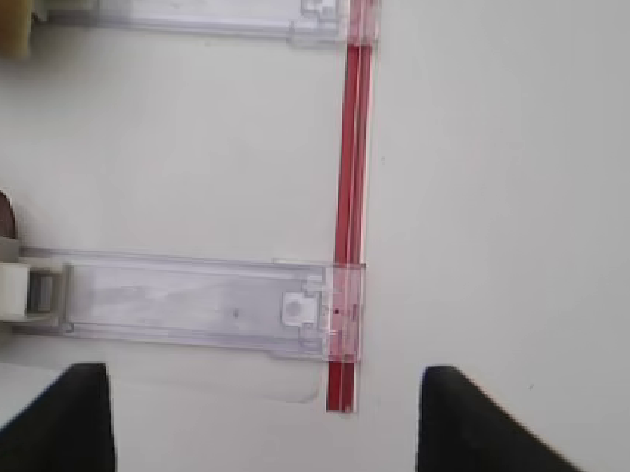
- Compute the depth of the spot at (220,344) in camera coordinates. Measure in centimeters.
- 28.2 centimeters, roughly.
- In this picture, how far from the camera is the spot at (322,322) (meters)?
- I'd estimate 0.283 meters.
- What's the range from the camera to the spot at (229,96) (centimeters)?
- The spot at (229,96) sits about 28.9 centimeters away.
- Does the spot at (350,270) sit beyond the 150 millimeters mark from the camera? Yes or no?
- yes
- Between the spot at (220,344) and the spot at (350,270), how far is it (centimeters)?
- 5.9 centimeters
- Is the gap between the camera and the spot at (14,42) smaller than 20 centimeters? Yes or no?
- no
